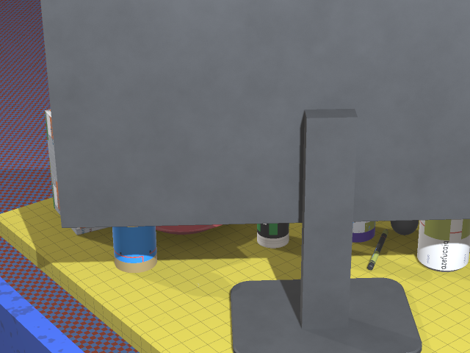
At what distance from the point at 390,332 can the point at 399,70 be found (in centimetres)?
31.5

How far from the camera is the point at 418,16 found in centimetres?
107.6

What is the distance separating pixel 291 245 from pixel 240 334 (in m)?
0.24

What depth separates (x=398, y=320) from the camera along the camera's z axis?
1226mm

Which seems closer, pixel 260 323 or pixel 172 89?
pixel 172 89

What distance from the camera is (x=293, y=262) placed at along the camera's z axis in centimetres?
137.2

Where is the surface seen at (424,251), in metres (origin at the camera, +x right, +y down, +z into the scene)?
(0.250, 0.098, 1.342)

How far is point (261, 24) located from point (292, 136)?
133 millimetres

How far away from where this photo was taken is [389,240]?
1423mm

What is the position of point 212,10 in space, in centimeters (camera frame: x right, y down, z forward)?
(-2.3, -17.3, 106.7)

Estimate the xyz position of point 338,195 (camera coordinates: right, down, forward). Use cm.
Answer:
(11.6, 2.1, 113.5)

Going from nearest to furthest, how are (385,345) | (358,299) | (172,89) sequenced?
1. (172,89)
2. (385,345)
3. (358,299)

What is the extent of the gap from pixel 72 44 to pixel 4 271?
2.12 metres

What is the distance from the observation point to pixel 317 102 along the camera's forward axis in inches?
43.89

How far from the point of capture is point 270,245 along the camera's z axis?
4.611 ft

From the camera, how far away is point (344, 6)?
1069 mm

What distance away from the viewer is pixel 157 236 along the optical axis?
1.44 meters

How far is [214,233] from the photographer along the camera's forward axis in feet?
4.75

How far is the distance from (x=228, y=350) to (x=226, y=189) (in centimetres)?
19.1

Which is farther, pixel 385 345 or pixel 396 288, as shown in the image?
pixel 396 288

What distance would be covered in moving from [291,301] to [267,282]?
0.180ft

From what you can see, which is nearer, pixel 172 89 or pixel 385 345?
pixel 172 89

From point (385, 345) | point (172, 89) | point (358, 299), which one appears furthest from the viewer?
point (358, 299)
